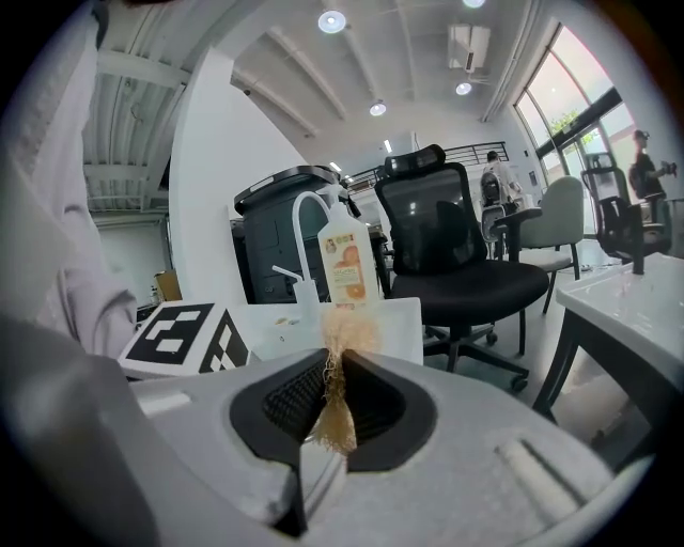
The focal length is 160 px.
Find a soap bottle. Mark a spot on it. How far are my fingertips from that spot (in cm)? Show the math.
Where the fingertips would meet: at (329, 344), depth ≈ 10.7 cm
Soap bottle: at (343, 238), depth ≈ 30.1 cm
Ahead = object depth - fingertip depth = 30.1 - 10.7 = 19.4 cm
Right of the fingertips ≈ 1.4 cm
Down from the fingertips ≈ -11.0 cm
Straight-line distance = sqrt(ahead^2 + right^2 + down^2) = sqrt(19.4^2 + 1.4^2 + (-11.0)^2) = 22.3 cm
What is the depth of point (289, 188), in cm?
64.1
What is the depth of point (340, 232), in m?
0.303
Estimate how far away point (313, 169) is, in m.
0.597
